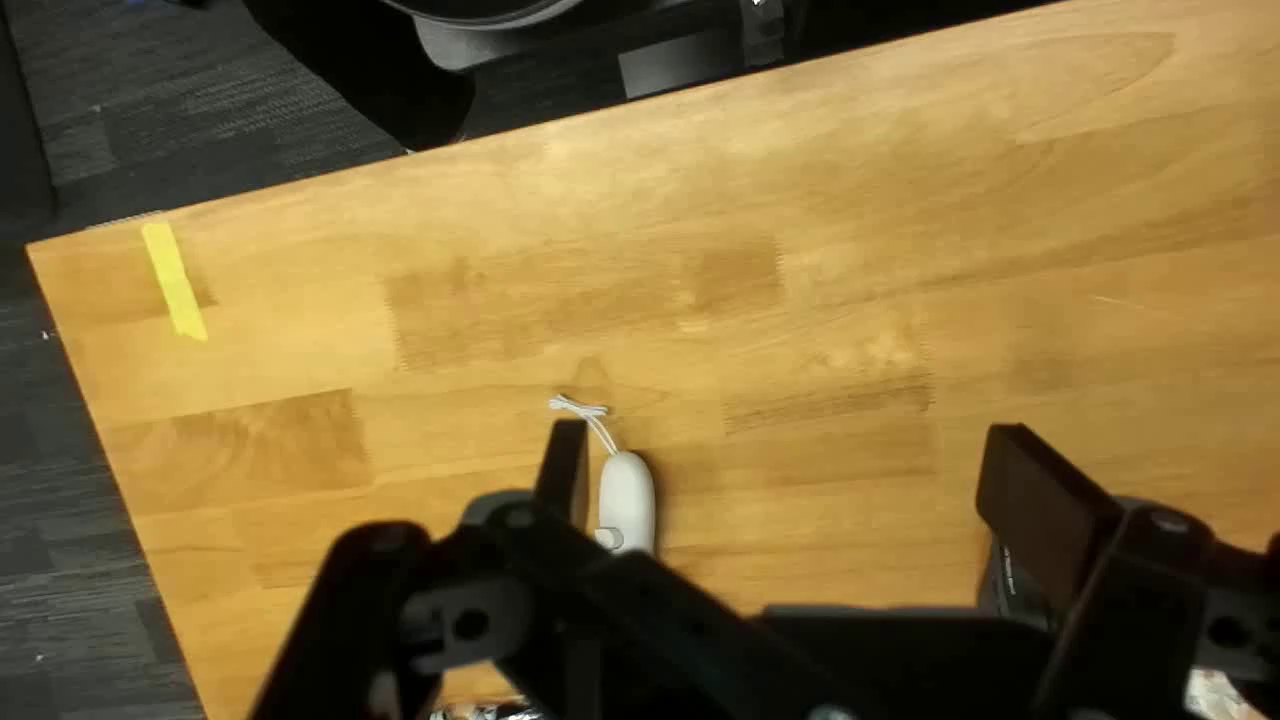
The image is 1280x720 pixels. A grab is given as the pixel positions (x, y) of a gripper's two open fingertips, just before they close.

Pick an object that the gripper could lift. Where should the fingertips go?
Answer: [[596, 477], [670, 476]]

